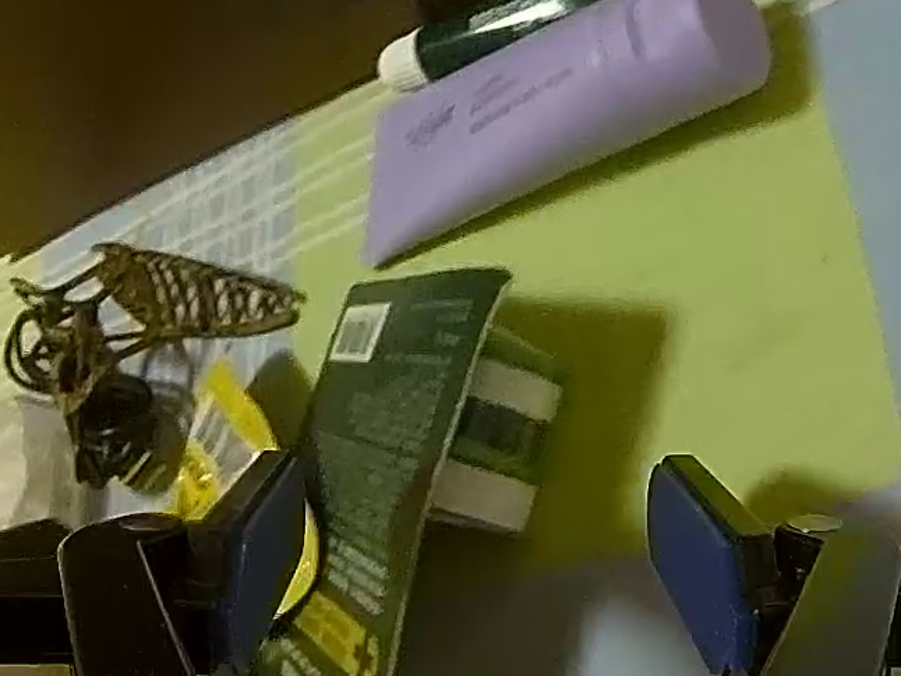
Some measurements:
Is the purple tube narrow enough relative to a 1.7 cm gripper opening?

No

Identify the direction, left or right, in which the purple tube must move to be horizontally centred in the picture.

Left

